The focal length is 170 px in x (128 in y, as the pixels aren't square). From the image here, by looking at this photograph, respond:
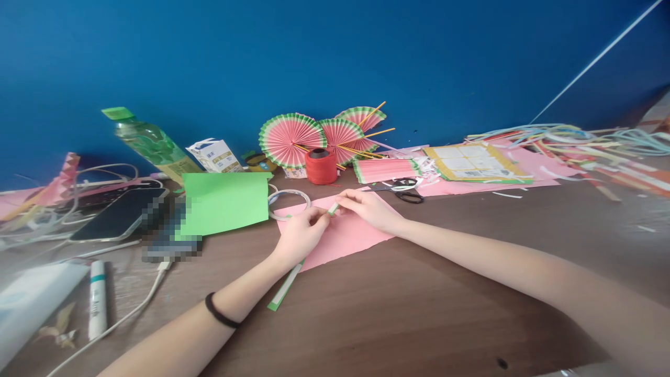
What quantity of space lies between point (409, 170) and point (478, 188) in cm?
14.1

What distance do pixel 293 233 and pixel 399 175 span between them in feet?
0.968

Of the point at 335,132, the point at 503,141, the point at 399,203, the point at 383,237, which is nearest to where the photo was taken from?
the point at 383,237

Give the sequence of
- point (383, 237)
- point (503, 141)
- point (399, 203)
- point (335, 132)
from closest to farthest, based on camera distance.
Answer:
point (383, 237), point (399, 203), point (335, 132), point (503, 141)

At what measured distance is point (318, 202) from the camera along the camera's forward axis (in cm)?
33.4

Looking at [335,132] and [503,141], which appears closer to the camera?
[335,132]

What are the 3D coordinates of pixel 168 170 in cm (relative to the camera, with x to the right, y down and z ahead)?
(-33.1, -5.3, 34.4)

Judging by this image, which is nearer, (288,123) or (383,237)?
(383,237)

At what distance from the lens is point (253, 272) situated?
19.3 cm

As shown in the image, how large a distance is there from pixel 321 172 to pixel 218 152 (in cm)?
20.8

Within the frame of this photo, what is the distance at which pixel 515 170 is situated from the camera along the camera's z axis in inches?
15.08

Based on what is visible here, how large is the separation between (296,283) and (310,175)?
0.838 feet

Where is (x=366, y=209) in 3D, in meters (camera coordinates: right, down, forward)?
(0.055, 0.038, 0.250)

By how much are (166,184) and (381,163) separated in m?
0.541

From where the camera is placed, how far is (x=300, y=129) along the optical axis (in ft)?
1.122

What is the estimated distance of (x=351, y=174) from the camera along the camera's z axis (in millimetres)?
412

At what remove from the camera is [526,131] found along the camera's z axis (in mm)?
461

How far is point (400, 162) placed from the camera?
409 mm

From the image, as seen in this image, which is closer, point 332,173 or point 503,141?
point 332,173

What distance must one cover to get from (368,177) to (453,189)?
0.177m

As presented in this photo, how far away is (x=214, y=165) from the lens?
0.328 metres

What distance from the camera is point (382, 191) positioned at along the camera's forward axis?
35.6 centimetres

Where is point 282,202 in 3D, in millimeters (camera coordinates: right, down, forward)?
(-95, 33, 345)
